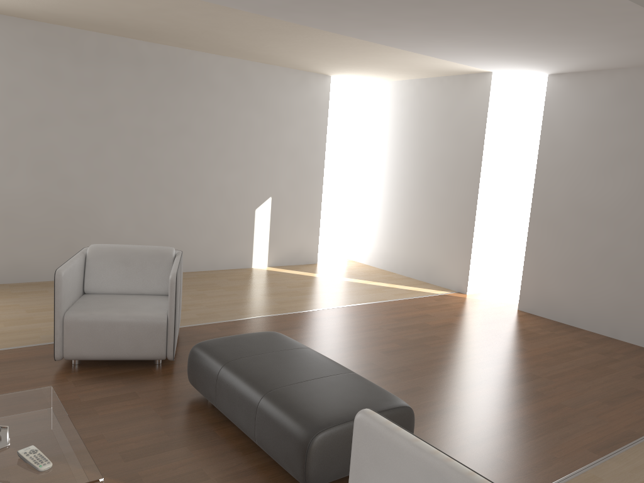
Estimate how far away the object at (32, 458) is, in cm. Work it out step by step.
Endpoints: (23, 448), (48, 470)
True size ≈ 12.0 cm
Apparent size = sqrt((48 - 23)^2 + (470 - 448)^2) = 33 px
Focal length ≈ 560 px
Distance from the camera = focal length * true size / apparent size = 560 * 12.0 / 33 = 203.6 cm
